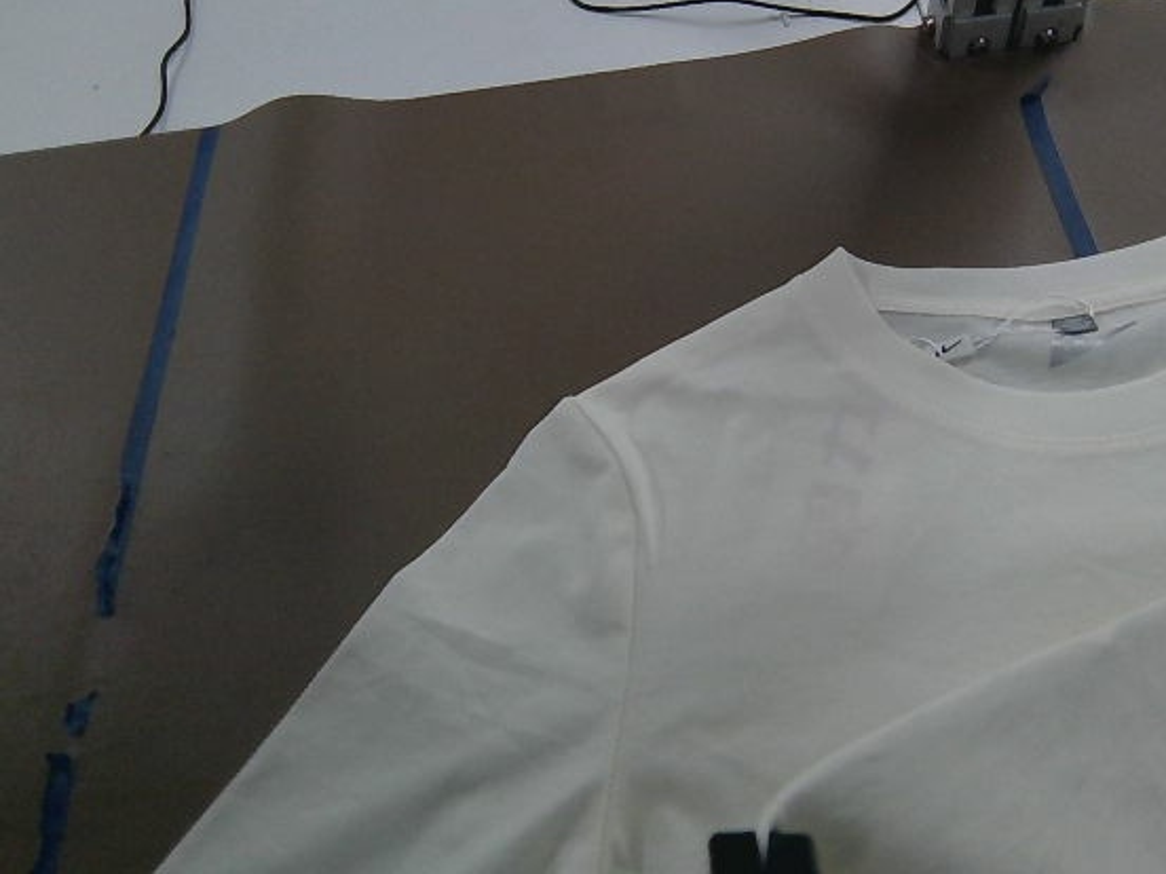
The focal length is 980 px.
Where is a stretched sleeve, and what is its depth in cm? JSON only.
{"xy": [448, 746], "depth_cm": 32.4}
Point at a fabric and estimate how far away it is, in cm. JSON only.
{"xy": [926, 568], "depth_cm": 34.1}
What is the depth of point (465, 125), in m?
0.484
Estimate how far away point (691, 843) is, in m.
0.300
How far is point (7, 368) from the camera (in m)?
0.428
